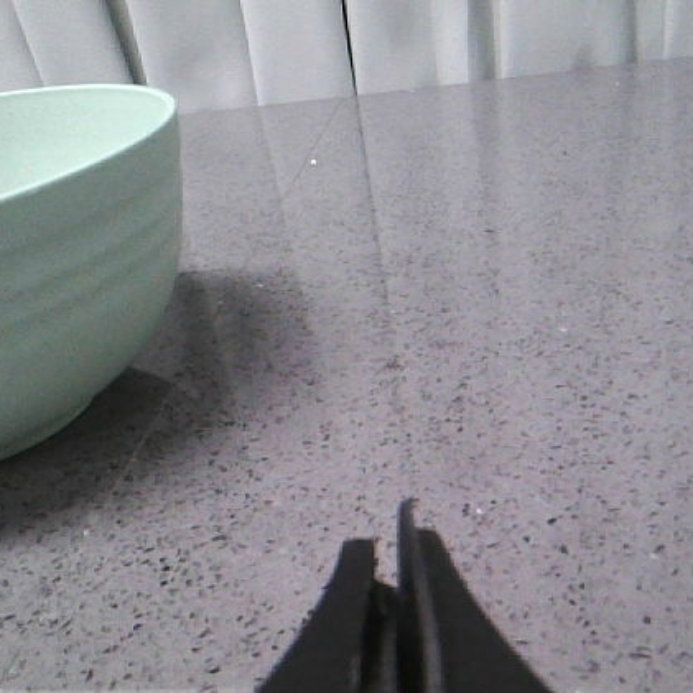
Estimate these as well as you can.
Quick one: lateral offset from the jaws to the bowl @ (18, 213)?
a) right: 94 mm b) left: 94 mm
b
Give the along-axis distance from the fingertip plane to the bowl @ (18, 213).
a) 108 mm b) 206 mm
a
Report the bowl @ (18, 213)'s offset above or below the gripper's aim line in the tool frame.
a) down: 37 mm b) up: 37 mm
b
